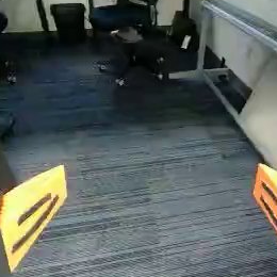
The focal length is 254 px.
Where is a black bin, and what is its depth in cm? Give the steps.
Pixel: (68, 20)
Edge pixels: (55, 25), (83, 23)
Span in pixels = sqrt((83 - 55)^2 + (25 - 23)^2) = 28 px
Actual span ≈ 30.9 cm
Depth = focal length * actual span / span in pixels = 254 * 30.9 / 28 = 280.3 cm
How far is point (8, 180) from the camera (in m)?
1.15
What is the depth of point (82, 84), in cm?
218.4
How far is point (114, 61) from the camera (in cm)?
258.2
